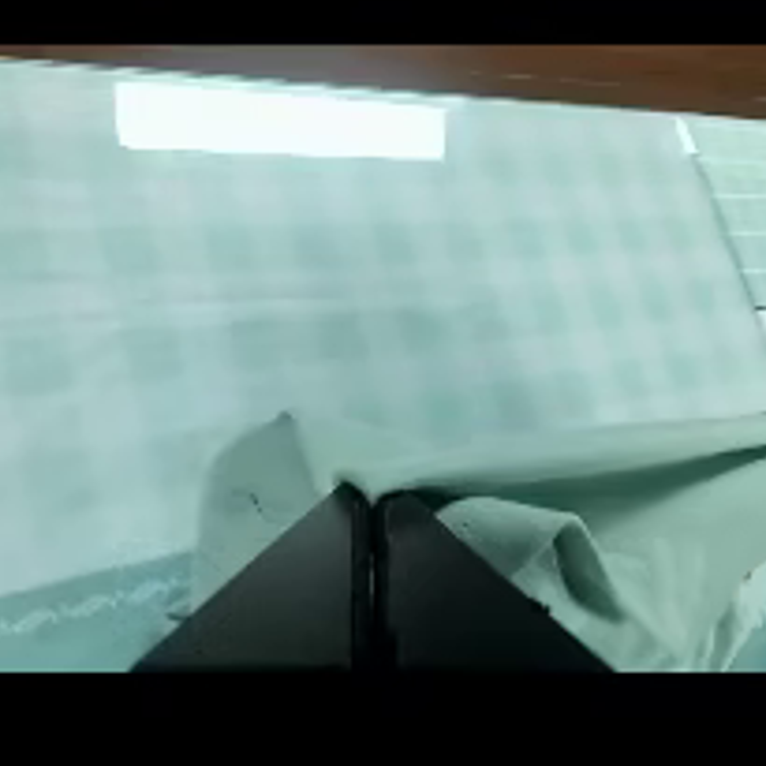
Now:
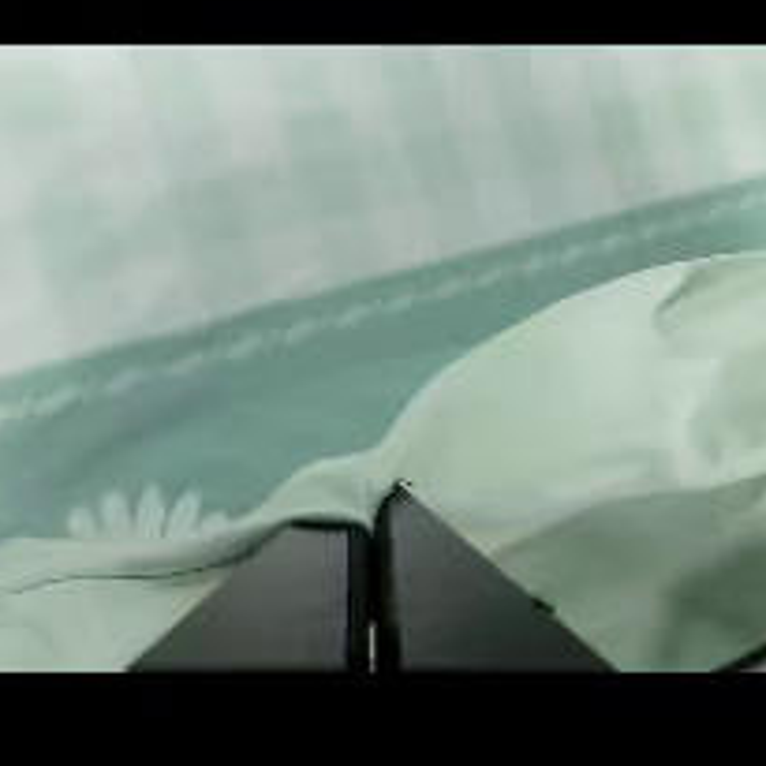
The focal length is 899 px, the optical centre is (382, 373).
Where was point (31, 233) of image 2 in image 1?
[40, 467]
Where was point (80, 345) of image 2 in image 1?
[70, 565]
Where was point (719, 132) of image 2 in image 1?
[614, 406]
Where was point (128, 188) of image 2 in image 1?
[125, 433]
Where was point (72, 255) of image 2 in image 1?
[72, 488]
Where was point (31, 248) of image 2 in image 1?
[39, 480]
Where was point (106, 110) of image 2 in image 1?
[113, 368]
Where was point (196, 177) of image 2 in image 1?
[181, 426]
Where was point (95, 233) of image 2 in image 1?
[93, 469]
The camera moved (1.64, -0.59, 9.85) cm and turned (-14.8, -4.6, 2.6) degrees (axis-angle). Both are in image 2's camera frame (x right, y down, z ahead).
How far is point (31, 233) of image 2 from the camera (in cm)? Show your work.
Same point in image 1: (40, 467)
Lens distortion: small
Without the rotation = (40, 467) rotated by (14.8, 4.6, -2.6) degrees = (119, 247)
Disparity in x = 119 - 31 = 88 px
Pixels from centre = 119 - 382 = -263 px
Depth = (focal length * move right - pixels from centre * move ahead) / disparity = (899 * 1.64 - (-263) * 9.85) / 88 = (1474.36 - (-2590.55)) / 88 = 4064.91 / 88 = 46.2 cm
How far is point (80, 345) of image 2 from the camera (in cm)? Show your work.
Same point in image 1: (70, 565)
Lens distortion: small
Without the rotation = (70, 565) rotated by (14.8, 4.6, -2.6) degrees = (159, 340)
Disparity in x = 159 - 80 = 79 px
Pixels from centre = 159 - 382 = -223 px
Depth = (focal length * move right - pixels from centre * move ahead) / disparity = (899 * 1.64 - (-223) * 9.85) / 79 = (1474.36 - (-2196.55)) / 79 = 3670.91 / 79 = 46.5 cm
